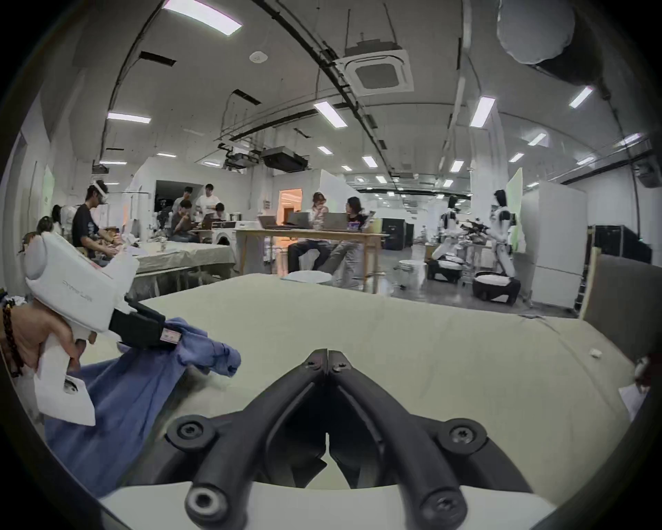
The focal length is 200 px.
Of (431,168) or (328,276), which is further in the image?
(431,168)

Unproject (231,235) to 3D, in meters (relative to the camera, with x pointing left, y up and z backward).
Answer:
(1.293, 0.387, -2.318)

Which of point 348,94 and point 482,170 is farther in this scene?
point 482,170

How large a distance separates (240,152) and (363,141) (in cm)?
488.5

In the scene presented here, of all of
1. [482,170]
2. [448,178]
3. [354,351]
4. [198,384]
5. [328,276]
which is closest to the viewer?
[198,384]

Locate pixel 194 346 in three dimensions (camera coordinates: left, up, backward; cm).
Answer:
(21.3, -12.7, -24.2)

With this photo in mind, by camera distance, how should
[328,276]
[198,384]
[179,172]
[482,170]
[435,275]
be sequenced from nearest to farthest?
[198,384] < [328,276] < [435,275] < [482,170] < [179,172]

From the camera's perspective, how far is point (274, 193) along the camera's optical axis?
7.63 m

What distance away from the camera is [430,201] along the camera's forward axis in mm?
7356

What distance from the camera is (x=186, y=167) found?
4.89 meters

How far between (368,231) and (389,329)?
1446 millimetres

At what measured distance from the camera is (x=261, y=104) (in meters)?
4.76

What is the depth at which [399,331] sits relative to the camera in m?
0.55

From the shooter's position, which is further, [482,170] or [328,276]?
[482,170]

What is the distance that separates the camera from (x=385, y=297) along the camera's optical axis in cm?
85.9

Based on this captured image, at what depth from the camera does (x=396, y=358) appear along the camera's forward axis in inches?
16.34

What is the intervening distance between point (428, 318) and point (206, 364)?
26.35 inches

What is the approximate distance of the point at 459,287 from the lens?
2.76m

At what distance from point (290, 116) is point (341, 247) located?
154.13 inches

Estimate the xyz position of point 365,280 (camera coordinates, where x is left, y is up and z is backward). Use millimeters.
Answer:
(-307, -134, -1730)

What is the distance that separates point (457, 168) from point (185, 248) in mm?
7686

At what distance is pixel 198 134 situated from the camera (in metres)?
5.81

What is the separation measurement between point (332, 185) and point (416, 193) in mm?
3587
